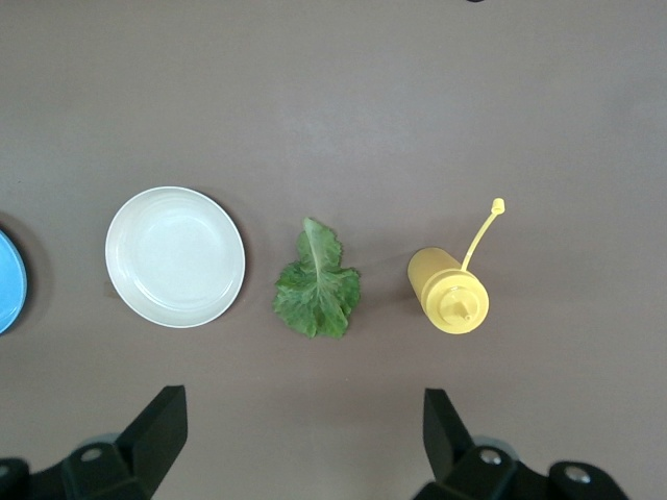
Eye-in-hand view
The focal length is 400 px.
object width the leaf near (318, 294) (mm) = 112
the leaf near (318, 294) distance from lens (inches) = 21.8
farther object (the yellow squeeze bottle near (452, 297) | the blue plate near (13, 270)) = blue plate
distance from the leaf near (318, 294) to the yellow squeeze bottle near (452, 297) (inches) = 8.5
